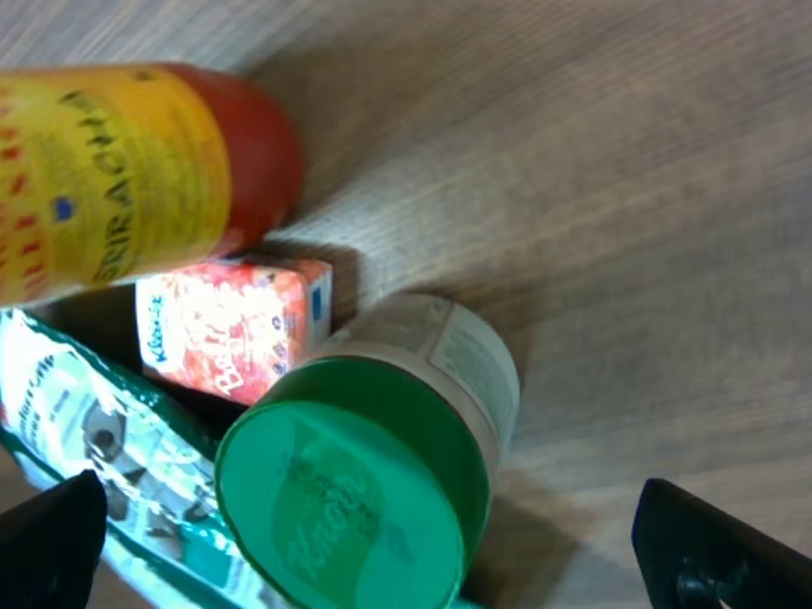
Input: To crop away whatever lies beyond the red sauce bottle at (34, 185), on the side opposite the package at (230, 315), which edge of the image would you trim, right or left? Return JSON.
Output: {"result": "left"}
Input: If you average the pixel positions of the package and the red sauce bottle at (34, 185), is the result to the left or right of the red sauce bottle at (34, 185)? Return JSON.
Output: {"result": "right"}
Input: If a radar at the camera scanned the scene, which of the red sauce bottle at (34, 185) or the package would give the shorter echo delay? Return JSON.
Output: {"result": "the red sauce bottle"}
